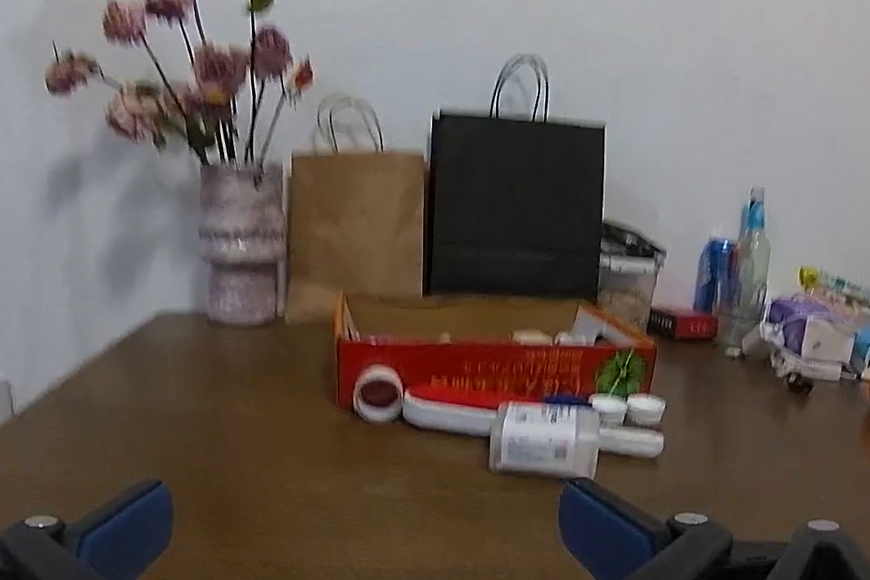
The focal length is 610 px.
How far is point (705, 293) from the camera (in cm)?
96.0
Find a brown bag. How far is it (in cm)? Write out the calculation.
Position in the image: (357, 235)
Edge pixels: (289, 208), (423, 212)
Apparent size = √((423 - 289)² + (212 - 208)²) = 134 px
True size ≈ 20.8 cm
Depth = focal length · true size / apparent size = 610 · 20.8 / 134 = 94.7 cm
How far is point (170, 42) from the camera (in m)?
0.89
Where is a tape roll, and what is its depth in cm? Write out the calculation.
Position in the image: (377, 394)
Edge pixels: (375, 422), (381, 366)
Apparent size = √((381 - 375)² + (422 - 366)²) = 56 px
True size ≈ 5.1 cm
Depth = focal length · true size / apparent size = 610 · 5.1 / 56 = 55.6 cm
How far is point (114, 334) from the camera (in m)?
1.03
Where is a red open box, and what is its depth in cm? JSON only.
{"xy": [486, 366], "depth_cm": 57.8}
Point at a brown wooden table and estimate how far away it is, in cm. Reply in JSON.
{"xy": [249, 443], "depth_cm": 50.0}
